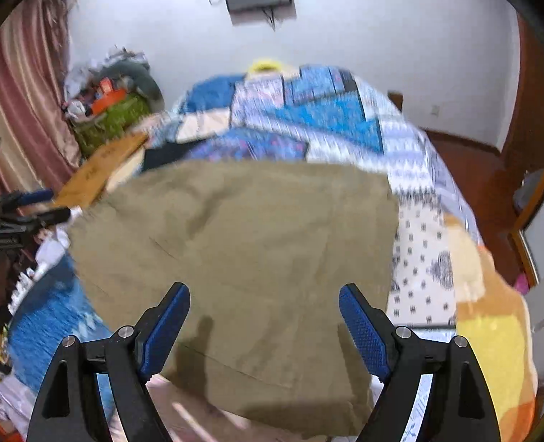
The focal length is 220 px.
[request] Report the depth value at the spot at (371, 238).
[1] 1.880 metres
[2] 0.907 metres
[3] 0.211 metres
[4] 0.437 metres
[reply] [3]
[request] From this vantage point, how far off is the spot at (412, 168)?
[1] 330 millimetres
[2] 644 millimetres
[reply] [1]
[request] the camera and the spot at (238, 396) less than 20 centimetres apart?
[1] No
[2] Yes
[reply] [2]
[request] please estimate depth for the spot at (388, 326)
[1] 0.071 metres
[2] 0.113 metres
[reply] [1]
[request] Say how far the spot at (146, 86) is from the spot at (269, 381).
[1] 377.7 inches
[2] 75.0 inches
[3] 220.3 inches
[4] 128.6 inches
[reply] [2]
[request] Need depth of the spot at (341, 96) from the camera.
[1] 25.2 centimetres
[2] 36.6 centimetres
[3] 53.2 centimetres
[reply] [3]
